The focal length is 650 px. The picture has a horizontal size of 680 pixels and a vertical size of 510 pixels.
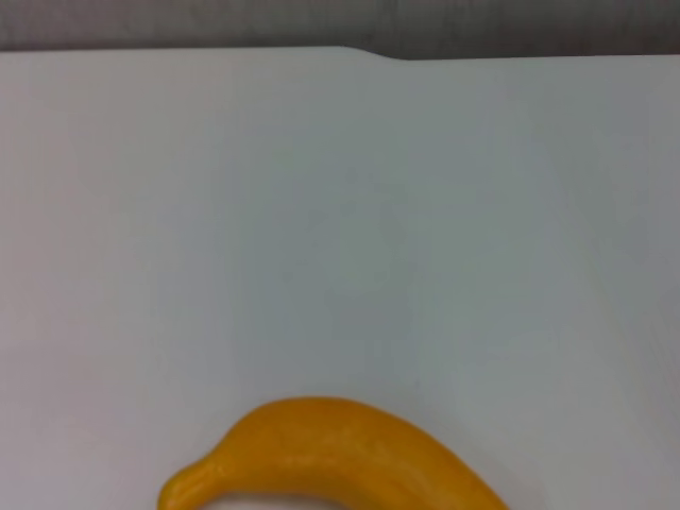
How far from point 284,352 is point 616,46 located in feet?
1.35

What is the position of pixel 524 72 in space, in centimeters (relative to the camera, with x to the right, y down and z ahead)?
(14.2, -13.7, 48.2)

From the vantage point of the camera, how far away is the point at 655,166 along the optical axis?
40.6 centimetres

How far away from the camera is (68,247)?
1.162ft

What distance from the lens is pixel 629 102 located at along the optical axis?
0.45m

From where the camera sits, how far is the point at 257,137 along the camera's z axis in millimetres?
426

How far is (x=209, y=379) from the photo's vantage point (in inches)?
11.51

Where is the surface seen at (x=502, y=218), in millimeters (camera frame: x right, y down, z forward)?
(97, -23, 371)

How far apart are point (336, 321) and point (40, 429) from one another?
137mm

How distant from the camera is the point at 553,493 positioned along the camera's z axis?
0.26 meters

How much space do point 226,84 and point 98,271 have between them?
0.19m

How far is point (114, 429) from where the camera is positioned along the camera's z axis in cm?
27.6

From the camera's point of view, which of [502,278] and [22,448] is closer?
[22,448]

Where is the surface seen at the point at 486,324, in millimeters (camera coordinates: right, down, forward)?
(75, 33, 316)

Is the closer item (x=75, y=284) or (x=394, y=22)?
(x=75, y=284)

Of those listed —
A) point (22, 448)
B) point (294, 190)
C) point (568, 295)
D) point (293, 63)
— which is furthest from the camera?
point (293, 63)

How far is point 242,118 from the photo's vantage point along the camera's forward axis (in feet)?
1.45

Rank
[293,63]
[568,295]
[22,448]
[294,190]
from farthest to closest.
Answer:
[293,63], [294,190], [568,295], [22,448]

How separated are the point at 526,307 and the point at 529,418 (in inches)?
2.52

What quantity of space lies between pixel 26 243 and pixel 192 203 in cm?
9.2

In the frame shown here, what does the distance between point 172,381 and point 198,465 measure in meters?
0.05

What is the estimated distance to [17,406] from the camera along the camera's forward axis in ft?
0.93
